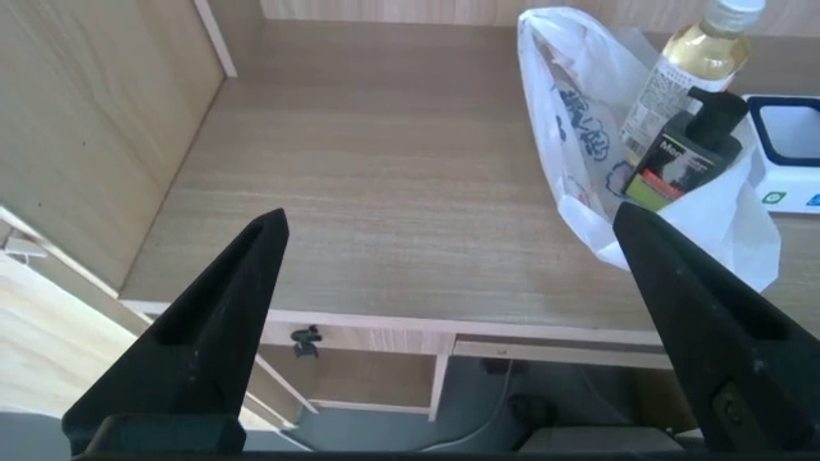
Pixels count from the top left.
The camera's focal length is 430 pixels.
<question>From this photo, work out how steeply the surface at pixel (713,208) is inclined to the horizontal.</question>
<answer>45 deg.</answer>
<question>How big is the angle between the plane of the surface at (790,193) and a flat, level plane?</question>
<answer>81 deg.</answer>
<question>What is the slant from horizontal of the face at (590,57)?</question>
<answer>85 deg.</answer>
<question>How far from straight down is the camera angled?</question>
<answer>34 deg.</answer>
